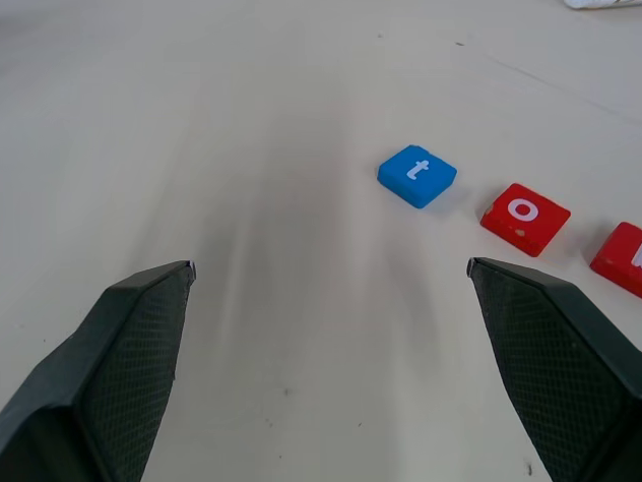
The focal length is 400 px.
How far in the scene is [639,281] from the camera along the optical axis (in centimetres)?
17.6

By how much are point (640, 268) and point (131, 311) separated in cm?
20.8

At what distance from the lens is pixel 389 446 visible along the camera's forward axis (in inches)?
5.49

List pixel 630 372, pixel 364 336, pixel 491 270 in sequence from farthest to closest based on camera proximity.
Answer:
1. pixel 364 336
2. pixel 491 270
3. pixel 630 372

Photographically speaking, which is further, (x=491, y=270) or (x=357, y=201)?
(x=357, y=201)

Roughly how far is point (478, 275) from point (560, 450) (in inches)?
1.70

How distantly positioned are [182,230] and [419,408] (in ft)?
0.472

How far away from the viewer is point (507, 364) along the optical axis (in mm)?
86

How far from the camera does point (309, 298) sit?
7.20 inches

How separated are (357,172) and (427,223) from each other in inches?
2.11

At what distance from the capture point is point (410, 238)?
0.204 m

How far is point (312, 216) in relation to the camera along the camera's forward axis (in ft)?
0.711

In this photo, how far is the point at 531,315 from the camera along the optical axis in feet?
0.249

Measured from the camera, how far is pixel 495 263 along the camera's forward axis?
9.6 centimetres

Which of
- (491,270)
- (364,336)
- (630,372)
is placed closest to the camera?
(630,372)

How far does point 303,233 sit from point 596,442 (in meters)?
0.160

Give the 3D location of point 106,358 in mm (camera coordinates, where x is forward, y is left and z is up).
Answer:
(60, 32, -18)

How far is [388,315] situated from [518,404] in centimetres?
9.5

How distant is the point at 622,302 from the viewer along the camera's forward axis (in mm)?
177

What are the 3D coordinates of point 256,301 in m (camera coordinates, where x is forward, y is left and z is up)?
(0.183, 0.029, -0.028)

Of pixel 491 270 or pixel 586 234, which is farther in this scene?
pixel 586 234

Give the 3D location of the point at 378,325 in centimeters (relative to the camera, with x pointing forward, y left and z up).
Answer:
(17.2, -2.5, -3.6)
